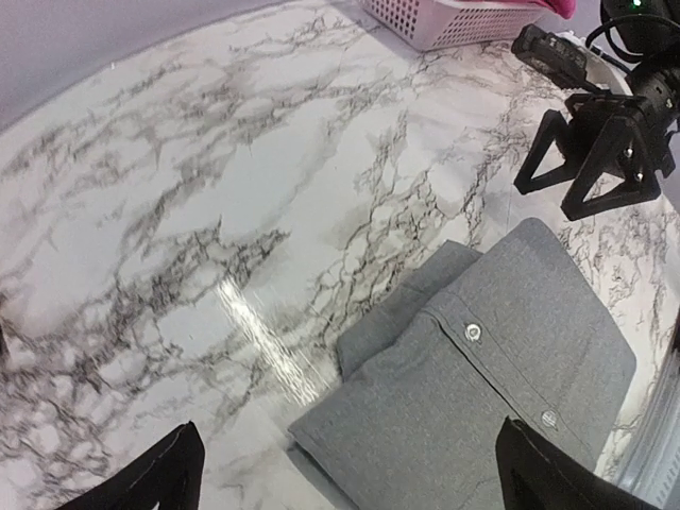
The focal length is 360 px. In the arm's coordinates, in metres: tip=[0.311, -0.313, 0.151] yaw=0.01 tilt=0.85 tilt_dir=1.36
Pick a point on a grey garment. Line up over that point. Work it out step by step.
Grey garment: at (380, 326)
Where the gripper would land: (308, 428)
Offset right in the image: about 0.057 m
Offset up in the image: about 0.067 m
Image right, in the arm's axes = (cos(yaw), sin(yaw)) = (cos(0.01), sin(0.01)) = (1.000, 0.010)
Image up, in the arm's axes = (-sin(yaw), cos(yaw)) = (-0.010, 1.000)
Move = offset right * image right + offset up * image up = 0.057 * (1.000, 0.010) + 0.067 * (-0.010, 1.000) = (0.056, 0.068) m
Goal = tip + move = (0.311, -0.313) + (0.056, 0.068) = (0.367, -0.245) m
Distance to move = sqrt(0.056^2 + 0.068^2) = 0.088 m
Lined up to begin with (within 0.02 m)? 0.088 >= 0.02, so no
